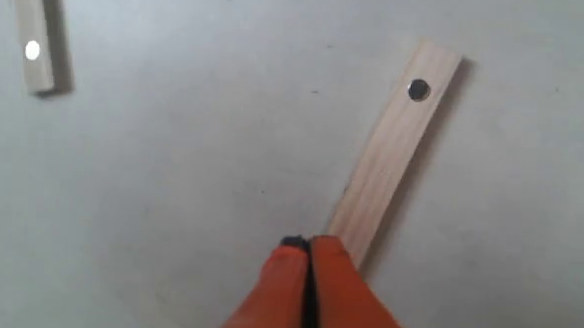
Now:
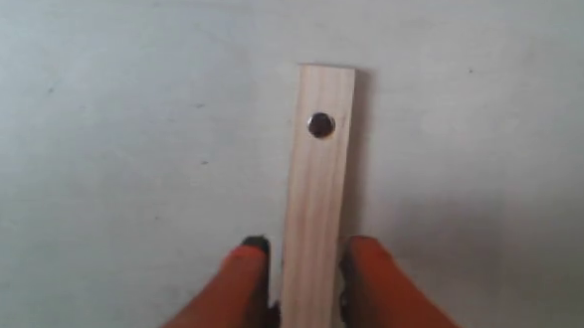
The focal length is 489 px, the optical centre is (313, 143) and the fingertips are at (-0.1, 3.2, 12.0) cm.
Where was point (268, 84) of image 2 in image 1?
[387, 47]
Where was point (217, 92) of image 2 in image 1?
[346, 40]
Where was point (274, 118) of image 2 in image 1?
[382, 75]
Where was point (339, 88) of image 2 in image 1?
[444, 65]
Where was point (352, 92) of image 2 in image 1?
[453, 73]
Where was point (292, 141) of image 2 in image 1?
[390, 97]
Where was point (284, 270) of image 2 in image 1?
[344, 196]
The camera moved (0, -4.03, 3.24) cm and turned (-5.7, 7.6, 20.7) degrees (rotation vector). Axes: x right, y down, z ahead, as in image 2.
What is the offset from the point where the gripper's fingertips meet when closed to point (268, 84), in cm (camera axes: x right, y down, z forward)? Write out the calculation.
Match in image 1: (387, 47)
Lens distortion: small
Corrected for the turn = (387, 47) rotated by (5.7, -7.6, -20.7) degrees = (276, -12)
Disparity in y = -12 - 84 = -96 px
Pixels from centre = -12 - 143 = -155 px
Depth = (focal length * move down - pixels from centre * move ahead) / disparity = (489 * (-4.03) - (-155) * 3.24) / (-96) = (-1970.67 - (-502.2)) / (-96) = -1468.47 / (-96) = 15.3 cm
Right of the camera = (x - centre x) * depth / focal length = (268 - 313) * 15.3 / 489 = -1.4 cm
Down from the camera = (y - centre y) * depth / focal length = (84 - 143) * 15.3 / 489 = -1.8 cm
Offset = (right, down, depth) - fingertips = (-1.4, -1.8, 15.3) - (-0.1, 3.2, 12.0) = (-1.3, -5.0, 3.3) cm
If I closed now, would that point be between the fingertips? no
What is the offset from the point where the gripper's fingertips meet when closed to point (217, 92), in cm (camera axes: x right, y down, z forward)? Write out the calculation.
Match in image 1: (346, 40)
Lens distortion: small
Corrected for the turn = (346, 40) rotated by (5.7, -7.6, -20.7) degrees = (234, -5)
Disparity in y = -5 - 92 = -97 px
Pixels from centre = -5 - 143 = -148 px
Depth = (focal length * move down - pixels from centre * move ahead) / disparity = (489 * (-4.03) - (-148) * 3.24) / (-97) = (-1970.67 - (-479.52)) / (-97) = -1491.15 / (-97) = 15.4 cm
Right of the camera = (x - centre x) * depth / focal length = (217 - 313) * 15.4 / 489 = -3.0 cm
Down from the camera = (y - centre y) * depth / focal length = (92 - 143) * 15.4 / 489 = -1.6 cm
Offset = (right, down, depth) - fingertips = (-3.0, -1.6, 15.4) - (-0.1, 3.2, 12.0) = (-2.9, -4.8, 3.4) cm
If I closed now, would that point be between the fingertips? no
